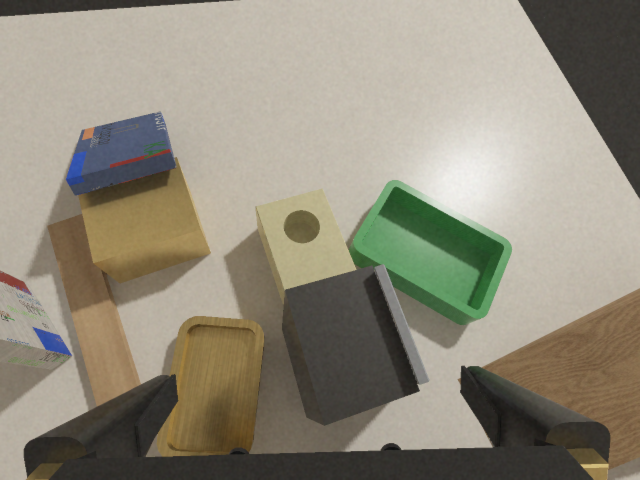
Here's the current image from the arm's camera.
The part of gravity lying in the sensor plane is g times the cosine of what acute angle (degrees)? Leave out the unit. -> 66
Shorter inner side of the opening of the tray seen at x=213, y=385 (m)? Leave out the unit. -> 0.039
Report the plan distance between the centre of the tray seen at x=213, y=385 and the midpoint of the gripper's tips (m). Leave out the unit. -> 0.050
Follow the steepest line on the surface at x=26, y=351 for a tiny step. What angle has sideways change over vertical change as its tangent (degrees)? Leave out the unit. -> 0
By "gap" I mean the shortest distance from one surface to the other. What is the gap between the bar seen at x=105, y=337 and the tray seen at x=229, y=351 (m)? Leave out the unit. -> 0.007
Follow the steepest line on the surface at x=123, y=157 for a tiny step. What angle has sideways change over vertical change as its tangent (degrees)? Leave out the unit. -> 57
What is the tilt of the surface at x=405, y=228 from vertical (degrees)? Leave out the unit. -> 90
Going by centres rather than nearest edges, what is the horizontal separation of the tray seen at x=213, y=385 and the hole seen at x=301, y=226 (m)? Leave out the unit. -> 0.100
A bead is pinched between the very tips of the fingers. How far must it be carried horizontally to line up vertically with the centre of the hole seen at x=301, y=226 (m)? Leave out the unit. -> 0.091
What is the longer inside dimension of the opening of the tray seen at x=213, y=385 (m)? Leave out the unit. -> 0.065
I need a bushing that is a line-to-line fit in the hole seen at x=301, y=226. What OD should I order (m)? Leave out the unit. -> 0.022
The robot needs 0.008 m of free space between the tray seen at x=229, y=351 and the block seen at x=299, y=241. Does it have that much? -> yes
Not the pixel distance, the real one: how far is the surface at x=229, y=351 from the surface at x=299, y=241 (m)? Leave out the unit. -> 0.079
